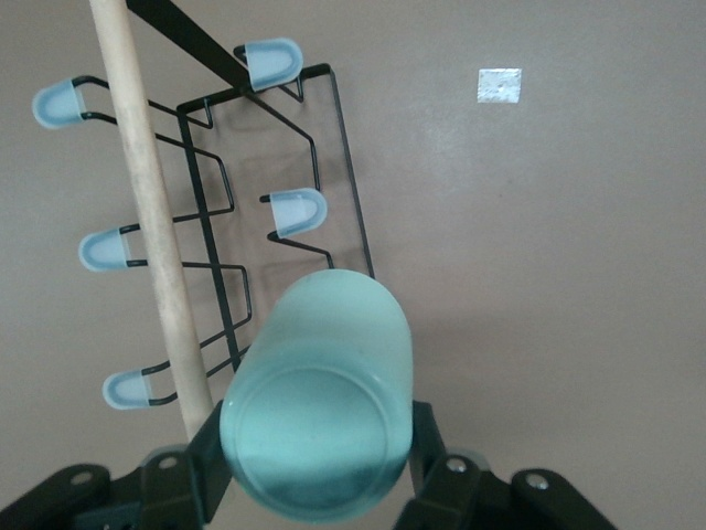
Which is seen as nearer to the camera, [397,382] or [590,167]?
[397,382]

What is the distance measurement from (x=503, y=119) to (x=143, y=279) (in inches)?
12.76

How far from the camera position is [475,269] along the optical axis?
327mm

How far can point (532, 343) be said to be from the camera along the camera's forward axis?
32.6 centimetres

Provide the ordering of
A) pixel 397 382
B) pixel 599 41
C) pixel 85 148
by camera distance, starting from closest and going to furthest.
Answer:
pixel 397 382
pixel 599 41
pixel 85 148

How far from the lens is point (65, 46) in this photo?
363 mm

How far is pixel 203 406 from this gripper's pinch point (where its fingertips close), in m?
0.056

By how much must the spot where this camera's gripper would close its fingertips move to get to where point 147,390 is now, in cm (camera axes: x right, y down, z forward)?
(-9.1, 0.1, 4.4)

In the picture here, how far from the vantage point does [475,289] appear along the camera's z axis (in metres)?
0.329

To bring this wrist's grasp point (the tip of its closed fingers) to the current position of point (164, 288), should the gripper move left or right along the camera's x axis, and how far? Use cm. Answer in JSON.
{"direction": "left", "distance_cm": 6.6}

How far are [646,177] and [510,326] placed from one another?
0.144 meters

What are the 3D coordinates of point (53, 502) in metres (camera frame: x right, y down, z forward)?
(-0.070, 0.054, 0.098)

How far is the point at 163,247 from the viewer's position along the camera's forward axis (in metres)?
0.172

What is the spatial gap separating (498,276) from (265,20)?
0.887ft

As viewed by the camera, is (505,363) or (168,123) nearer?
(505,363)

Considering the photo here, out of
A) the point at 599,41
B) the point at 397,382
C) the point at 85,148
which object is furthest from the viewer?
the point at 85,148

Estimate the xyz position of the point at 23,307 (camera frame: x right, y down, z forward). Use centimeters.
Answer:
(-31.1, 3.8, 39.5)

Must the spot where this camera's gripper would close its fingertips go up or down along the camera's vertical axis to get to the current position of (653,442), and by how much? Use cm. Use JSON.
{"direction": "down", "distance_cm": 7.3}

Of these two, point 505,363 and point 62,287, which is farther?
point 62,287

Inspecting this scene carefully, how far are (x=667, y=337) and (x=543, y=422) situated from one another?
0.110m

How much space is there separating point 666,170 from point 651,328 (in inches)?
4.49

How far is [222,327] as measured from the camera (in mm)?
365

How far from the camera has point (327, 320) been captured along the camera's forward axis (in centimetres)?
13.2

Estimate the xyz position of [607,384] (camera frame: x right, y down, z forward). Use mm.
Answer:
(190, 89, 320)

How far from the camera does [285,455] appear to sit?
0.119 metres

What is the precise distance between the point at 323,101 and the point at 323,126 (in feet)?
0.064

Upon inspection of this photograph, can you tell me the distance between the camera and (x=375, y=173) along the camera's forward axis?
1.090 feet
